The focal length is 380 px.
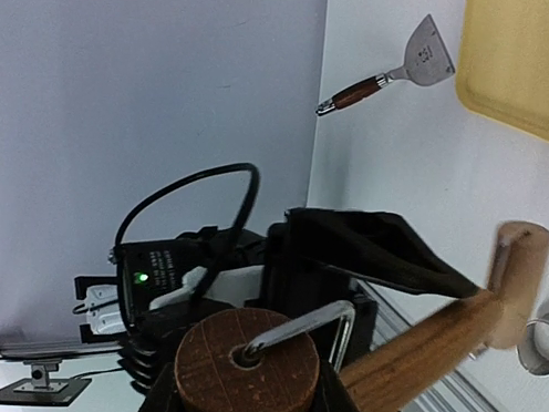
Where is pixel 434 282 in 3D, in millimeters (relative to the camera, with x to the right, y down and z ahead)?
(67, 33, 149)

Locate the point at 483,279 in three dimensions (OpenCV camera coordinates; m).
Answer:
(0.250, 0.090, 0.406)

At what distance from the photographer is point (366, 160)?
60.6 cm

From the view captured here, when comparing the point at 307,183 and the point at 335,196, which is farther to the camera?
the point at 307,183

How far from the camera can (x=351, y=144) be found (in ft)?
2.106

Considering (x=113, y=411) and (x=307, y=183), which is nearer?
(x=307, y=183)

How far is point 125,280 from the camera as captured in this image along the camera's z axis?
225mm

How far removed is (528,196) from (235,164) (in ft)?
1.759

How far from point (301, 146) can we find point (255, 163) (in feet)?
0.341

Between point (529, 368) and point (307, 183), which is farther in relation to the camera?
point (307, 183)

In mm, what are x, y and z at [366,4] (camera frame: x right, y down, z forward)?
(153, -321, 545)

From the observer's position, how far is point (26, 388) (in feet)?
2.305

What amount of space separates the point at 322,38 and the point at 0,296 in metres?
0.870

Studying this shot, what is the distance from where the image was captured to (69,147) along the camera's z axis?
0.608 m

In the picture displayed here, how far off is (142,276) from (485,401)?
0.439m

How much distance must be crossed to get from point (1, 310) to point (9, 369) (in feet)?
0.619

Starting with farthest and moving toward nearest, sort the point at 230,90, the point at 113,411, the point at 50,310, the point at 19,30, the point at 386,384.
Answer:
the point at 113,411 > the point at 50,310 > the point at 230,90 > the point at 19,30 > the point at 386,384

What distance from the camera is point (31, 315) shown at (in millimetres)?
710

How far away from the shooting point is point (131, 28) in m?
0.564

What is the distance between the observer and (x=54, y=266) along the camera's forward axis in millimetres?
688

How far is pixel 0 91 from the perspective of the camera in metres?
0.517

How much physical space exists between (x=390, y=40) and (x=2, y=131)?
0.665 m

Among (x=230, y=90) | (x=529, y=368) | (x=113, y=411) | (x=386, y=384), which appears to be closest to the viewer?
(x=386, y=384)
